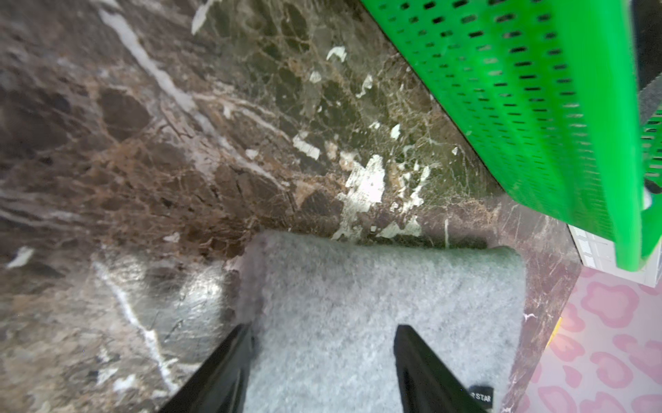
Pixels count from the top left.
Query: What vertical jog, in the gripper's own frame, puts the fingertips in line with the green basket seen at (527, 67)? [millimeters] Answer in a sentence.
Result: The green basket is 93 mm up.
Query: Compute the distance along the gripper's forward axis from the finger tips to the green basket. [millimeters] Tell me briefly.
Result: Approximately 49 mm.
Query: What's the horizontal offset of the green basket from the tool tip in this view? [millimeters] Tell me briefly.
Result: From here, 85 mm right.
